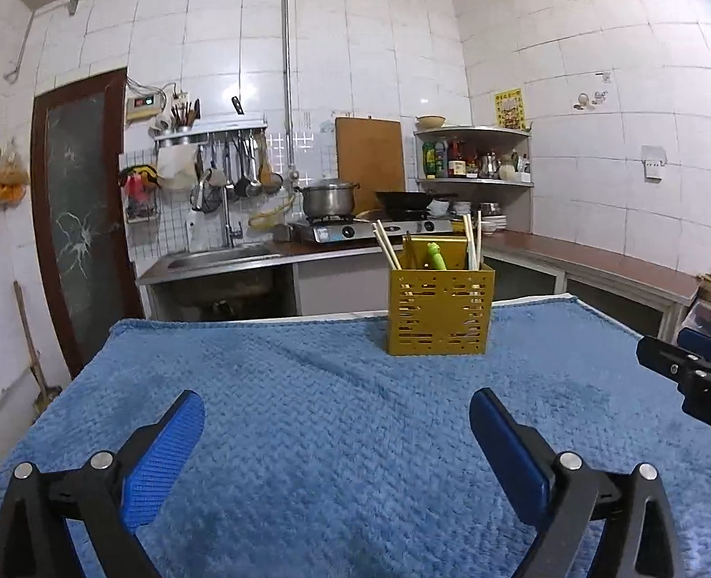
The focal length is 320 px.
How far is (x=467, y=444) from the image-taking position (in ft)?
0.925

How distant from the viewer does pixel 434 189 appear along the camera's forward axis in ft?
6.523

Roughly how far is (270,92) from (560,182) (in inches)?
66.13

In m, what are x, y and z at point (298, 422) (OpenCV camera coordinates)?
(-0.060, 0.143, 0.324)

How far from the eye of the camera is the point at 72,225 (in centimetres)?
124.5

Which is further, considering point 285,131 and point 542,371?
point 285,131

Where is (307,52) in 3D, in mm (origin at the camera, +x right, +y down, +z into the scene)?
(-248, -1375, 1502)

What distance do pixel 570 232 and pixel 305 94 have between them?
5.440ft

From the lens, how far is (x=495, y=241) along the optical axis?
145.7 cm

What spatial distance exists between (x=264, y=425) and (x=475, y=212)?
202.8 centimetres

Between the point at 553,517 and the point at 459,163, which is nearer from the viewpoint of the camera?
the point at 553,517

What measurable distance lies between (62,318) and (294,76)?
6.406 feet

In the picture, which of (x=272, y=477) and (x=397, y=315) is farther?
(x=397, y=315)

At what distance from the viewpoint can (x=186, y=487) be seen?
0.221 m

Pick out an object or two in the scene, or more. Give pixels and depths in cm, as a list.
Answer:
- green-handled utensil [436, 255]: 47.6 cm
- blue towel [325, 388]: 38.6 cm
- yellow utensil holder [438, 312]: 44.4 cm

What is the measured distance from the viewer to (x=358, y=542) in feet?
0.610

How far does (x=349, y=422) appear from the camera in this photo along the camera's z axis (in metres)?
0.323

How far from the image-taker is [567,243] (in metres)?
1.432
